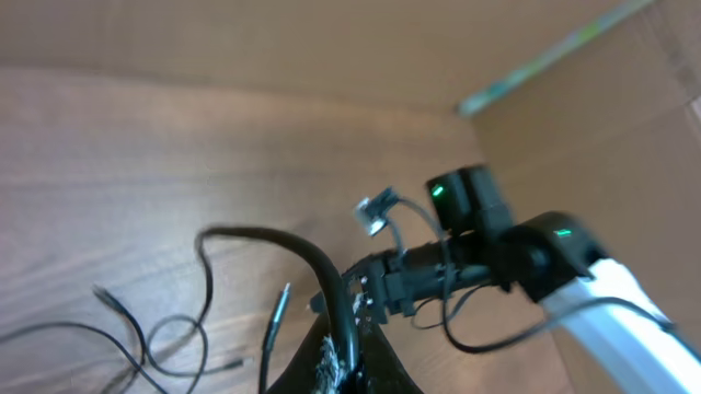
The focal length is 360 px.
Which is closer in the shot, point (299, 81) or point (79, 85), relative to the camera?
point (79, 85)

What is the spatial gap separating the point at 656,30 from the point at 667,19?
0.021 m

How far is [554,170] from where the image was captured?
0.869 metres

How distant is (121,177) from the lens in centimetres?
46.8

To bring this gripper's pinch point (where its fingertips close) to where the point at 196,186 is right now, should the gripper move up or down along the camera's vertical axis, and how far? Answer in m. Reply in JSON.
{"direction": "up", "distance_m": 0.050}

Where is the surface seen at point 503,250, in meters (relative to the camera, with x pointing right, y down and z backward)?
(0.145, 0.050, -0.340)

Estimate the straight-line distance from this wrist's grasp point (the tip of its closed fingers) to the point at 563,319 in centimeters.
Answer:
28.9

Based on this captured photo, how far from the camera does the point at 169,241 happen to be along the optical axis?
1.558 ft

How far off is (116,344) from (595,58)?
101.0cm

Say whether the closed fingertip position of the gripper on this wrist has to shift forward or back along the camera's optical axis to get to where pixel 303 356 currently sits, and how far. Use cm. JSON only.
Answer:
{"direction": "back", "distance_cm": 2.9}

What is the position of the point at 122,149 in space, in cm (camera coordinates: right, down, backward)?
(-31.2, -6.6, -48.0)

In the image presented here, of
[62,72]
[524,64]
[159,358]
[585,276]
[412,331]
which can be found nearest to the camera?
[585,276]

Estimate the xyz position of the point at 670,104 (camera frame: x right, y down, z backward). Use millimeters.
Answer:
(622, -182, -686)

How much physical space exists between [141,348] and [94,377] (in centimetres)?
4.9

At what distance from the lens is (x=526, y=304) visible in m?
0.888

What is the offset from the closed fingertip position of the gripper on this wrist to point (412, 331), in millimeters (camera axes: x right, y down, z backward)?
(113, 213, -560)

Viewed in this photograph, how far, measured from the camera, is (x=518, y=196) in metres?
0.948

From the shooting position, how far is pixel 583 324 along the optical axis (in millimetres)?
298

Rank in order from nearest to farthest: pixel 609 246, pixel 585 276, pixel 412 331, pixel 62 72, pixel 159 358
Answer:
pixel 585 276 → pixel 159 358 → pixel 62 72 → pixel 412 331 → pixel 609 246

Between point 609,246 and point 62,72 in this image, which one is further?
point 609,246

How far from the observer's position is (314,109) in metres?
0.708

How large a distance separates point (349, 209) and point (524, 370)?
0.556m

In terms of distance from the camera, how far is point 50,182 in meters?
0.423

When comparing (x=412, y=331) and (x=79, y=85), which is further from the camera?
(x=412, y=331)

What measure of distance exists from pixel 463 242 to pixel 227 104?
0.445 meters

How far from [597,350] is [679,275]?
608 millimetres

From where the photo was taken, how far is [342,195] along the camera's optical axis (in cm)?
67.1
